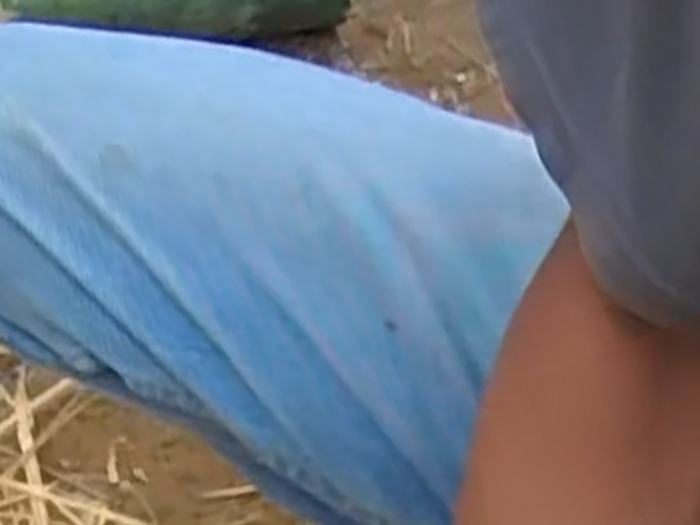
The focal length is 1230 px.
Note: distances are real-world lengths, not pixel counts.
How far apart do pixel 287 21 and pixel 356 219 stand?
510 mm

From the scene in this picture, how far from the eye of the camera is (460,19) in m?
0.971

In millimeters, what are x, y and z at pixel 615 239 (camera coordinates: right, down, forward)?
(69, -7, 345)

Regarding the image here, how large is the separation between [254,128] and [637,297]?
159mm

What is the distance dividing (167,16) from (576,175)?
57.9 centimetres

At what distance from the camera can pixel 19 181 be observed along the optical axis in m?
0.449

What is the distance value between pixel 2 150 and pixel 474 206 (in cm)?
17.7

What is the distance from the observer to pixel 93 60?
47.4cm

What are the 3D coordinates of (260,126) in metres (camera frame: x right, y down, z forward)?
(-0.033, -0.050, 0.449)

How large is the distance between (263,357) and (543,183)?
126mm

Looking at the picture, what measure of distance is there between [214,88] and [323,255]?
77 mm

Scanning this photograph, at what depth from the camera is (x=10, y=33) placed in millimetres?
491

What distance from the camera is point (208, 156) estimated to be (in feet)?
1.453

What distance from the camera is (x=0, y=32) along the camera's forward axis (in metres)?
0.492

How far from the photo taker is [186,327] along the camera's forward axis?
0.452m

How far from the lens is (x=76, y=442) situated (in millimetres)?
735

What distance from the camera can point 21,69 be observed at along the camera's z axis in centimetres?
46.8

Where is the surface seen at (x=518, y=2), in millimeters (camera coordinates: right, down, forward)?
(48, -76, 369)
